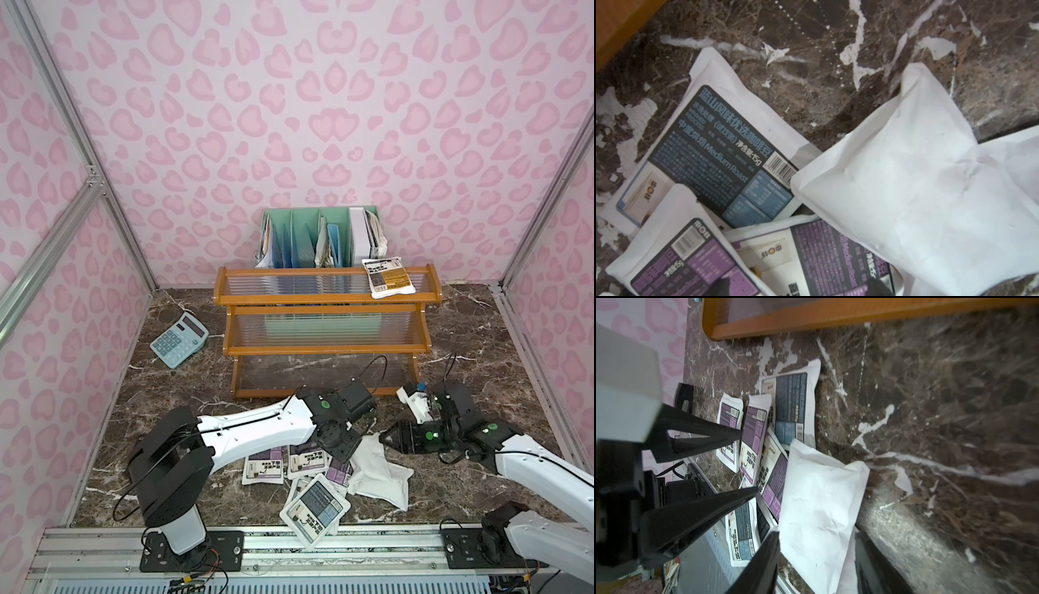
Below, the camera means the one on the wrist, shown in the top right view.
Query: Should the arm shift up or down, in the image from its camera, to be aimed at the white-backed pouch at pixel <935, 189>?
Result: Up
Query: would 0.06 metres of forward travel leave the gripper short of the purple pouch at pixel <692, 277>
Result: No
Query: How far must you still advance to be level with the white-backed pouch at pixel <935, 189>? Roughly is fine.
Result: Roughly 0.04 metres
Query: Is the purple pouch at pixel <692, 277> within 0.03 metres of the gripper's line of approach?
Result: No
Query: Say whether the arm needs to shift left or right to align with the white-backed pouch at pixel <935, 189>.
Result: Right
